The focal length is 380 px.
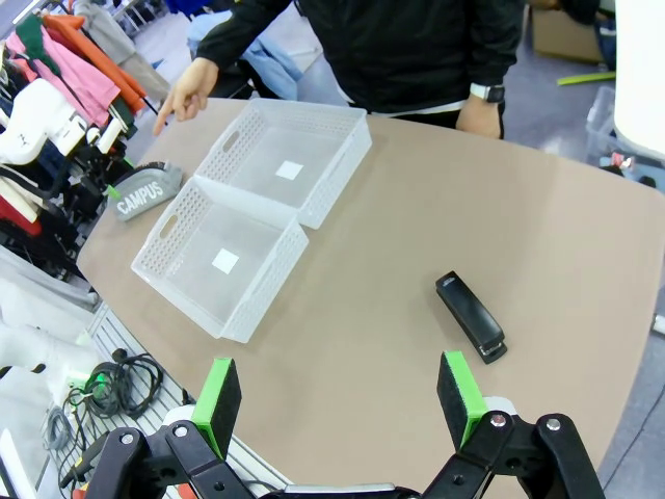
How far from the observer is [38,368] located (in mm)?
697

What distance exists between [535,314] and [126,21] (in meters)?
5.988

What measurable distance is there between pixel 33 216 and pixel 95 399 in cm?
121.4

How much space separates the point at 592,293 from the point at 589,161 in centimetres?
139.4

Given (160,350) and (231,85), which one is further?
(231,85)

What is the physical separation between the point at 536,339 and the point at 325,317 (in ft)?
0.945

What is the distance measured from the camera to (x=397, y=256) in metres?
0.534

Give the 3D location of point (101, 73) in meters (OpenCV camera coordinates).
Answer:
(-1.202, -0.953, 1.532)

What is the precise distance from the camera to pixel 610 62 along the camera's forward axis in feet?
4.845

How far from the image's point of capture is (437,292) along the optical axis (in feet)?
1.598

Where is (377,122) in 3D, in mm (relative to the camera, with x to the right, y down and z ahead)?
(83, -252, 672)

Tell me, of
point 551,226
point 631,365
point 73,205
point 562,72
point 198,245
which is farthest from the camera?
point 73,205

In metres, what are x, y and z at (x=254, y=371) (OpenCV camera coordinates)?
(-0.118, 0.170, 0.536)

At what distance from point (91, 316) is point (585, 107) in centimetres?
293.9

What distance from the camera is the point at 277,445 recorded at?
47.0 cm

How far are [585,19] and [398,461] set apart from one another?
85.27 inches

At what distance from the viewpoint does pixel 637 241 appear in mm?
398

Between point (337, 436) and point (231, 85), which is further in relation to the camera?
point (231, 85)

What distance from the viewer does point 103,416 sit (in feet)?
2.417

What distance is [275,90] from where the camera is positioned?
2.123m

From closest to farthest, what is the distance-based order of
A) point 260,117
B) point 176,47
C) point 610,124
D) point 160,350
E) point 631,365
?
point 631,365 → point 160,350 → point 260,117 → point 610,124 → point 176,47

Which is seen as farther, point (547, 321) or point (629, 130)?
point (629, 130)

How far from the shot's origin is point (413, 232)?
541 mm
